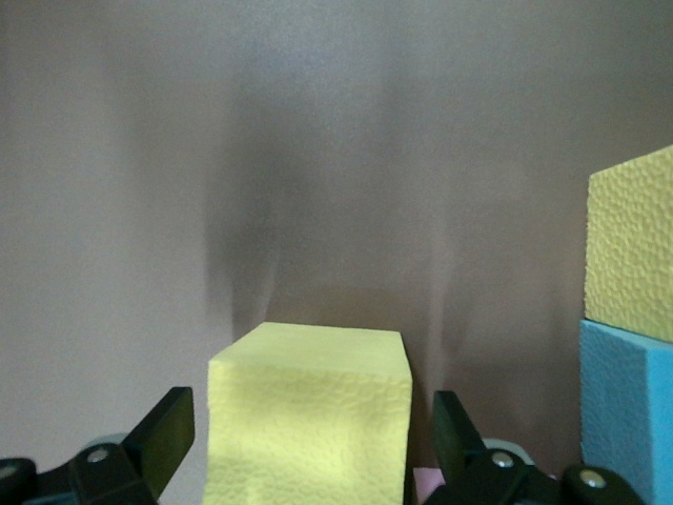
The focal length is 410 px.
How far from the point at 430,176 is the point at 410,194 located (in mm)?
11

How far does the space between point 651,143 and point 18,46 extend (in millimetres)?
280

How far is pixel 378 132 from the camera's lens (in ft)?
0.570

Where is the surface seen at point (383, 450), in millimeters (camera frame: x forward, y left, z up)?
(114, -12, -54)

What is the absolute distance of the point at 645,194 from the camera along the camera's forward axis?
0.133m

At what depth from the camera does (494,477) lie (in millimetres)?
98

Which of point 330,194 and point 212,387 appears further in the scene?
point 330,194

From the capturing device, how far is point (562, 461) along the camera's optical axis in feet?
0.561

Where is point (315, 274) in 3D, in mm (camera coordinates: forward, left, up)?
(177, 10, -7)

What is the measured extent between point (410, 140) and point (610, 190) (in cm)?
7.9

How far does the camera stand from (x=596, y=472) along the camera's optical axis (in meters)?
0.096

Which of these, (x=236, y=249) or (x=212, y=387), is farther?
(x=236, y=249)

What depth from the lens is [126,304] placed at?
0.605ft

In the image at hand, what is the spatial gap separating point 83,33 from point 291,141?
0.108 m

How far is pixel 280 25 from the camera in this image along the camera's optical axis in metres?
0.176

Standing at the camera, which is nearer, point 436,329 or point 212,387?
point 212,387

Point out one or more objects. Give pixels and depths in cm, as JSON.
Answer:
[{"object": "light blue block", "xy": [626, 410], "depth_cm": 12.9}]

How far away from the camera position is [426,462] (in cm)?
17.6
